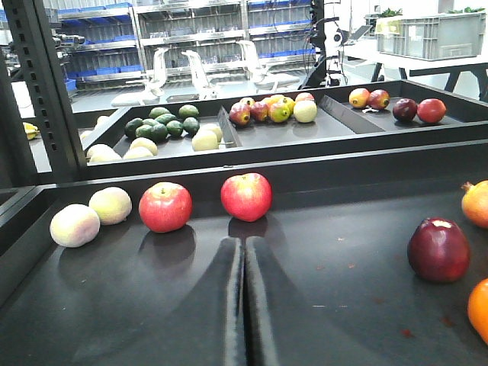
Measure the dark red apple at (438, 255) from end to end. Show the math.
Real span ≈ 8.4 cm
Opposite edges: (438, 217), (438, 281)
Apparent span = 281 - 217 = 64 px
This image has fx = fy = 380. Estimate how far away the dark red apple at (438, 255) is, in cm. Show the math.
Depth = focal length · real span / apparent span = 380 · 8.4 / 64 = 49.9 cm
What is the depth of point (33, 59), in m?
0.749
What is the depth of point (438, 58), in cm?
203.4
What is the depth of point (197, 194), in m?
0.831
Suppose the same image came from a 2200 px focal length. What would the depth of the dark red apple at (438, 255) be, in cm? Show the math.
Depth = focal length · real span / apparent span = 2200 · 8.4 / 64 = 288.8 cm
